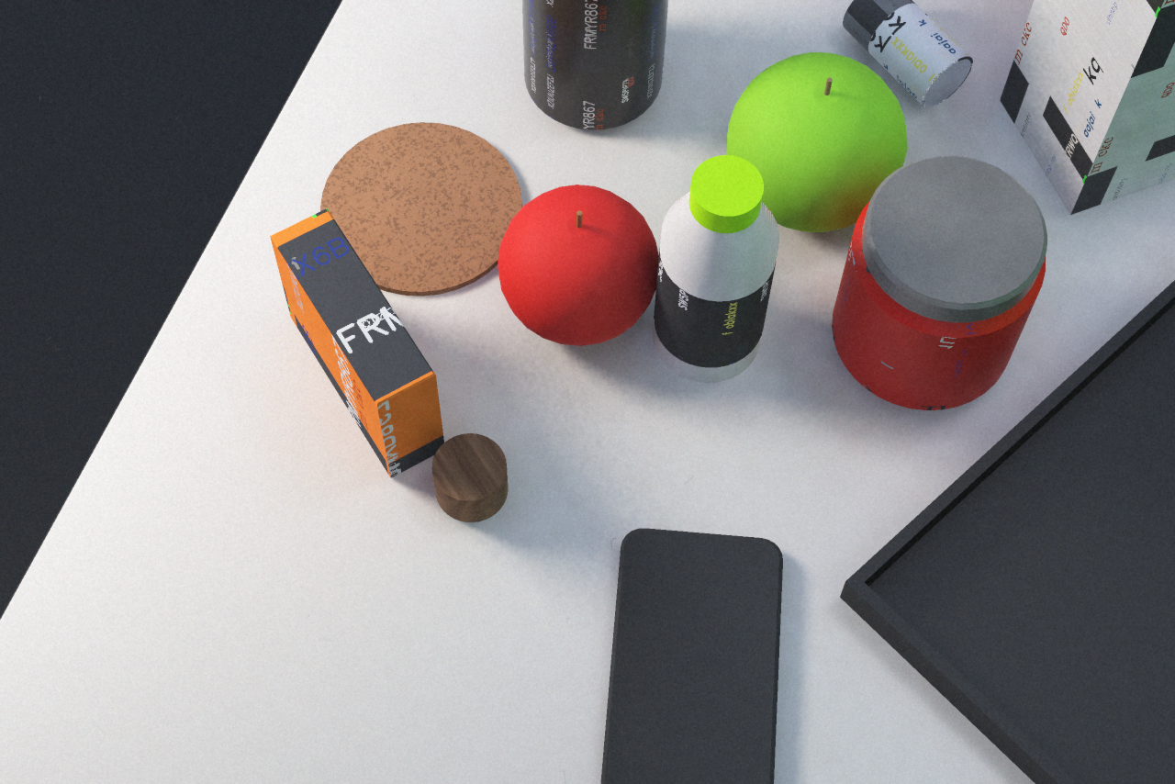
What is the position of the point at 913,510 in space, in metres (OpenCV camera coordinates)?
(0.146, 0.053, 0.849)

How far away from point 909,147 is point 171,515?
0.399 meters

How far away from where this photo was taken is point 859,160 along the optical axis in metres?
0.857

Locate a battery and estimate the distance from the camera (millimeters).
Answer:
[910, 48], 931 millimeters

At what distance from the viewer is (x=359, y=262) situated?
0.820 metres

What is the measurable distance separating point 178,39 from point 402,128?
3.602 ft

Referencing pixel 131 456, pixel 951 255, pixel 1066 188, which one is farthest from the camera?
pixel 1066 188

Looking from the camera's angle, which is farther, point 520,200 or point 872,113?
point 520,200

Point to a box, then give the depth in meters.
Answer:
[360, 342], 0.802 meters

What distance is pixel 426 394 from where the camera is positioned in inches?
31.71

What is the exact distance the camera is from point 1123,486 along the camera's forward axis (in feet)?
2.798

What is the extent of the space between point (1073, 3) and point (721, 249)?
0.680 feet

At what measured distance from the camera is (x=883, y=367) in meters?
0.846

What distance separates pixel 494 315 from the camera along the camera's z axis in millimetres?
893

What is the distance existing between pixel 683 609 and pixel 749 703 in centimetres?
5.0

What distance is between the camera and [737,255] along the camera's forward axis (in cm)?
79.2

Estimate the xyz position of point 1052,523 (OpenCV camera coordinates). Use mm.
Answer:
(207, 59, 844)

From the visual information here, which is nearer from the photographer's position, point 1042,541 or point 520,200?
point 1042,541

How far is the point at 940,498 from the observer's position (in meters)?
0.832
